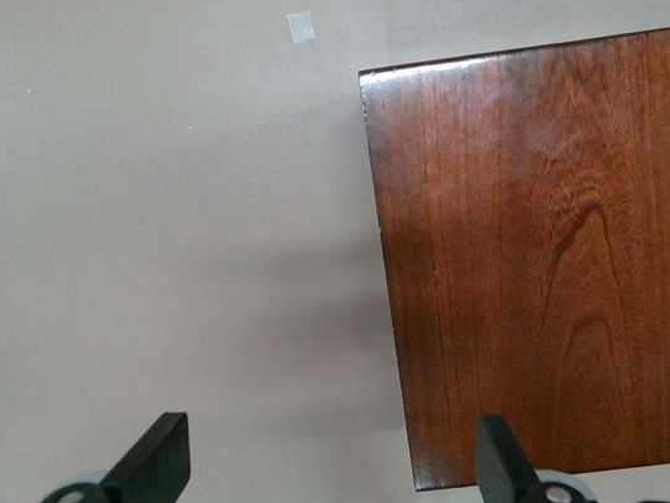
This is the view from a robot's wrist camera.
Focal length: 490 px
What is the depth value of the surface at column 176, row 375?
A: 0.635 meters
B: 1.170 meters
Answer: A
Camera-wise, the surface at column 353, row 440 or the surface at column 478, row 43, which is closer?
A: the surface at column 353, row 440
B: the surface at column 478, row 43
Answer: B
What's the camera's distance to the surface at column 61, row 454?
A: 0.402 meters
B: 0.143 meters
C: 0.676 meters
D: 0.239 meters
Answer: C
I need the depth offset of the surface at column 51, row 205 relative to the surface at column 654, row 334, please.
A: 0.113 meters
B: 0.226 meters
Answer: B
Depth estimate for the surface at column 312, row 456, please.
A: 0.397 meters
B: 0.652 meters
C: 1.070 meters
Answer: B
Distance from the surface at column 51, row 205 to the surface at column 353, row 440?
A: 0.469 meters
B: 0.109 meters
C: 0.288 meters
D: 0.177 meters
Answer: A
